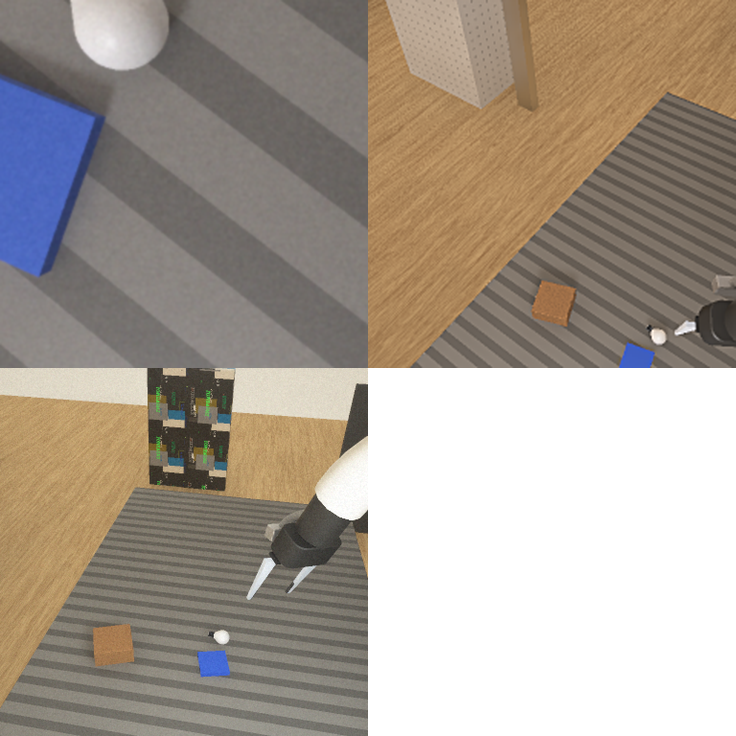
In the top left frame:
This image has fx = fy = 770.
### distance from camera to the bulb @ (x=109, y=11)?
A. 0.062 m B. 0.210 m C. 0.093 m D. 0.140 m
B

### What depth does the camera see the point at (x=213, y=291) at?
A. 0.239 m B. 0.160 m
A

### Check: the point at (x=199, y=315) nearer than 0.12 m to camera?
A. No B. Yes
A

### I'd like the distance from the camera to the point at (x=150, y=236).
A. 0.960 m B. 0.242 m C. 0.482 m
B

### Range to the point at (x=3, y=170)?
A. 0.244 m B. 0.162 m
A

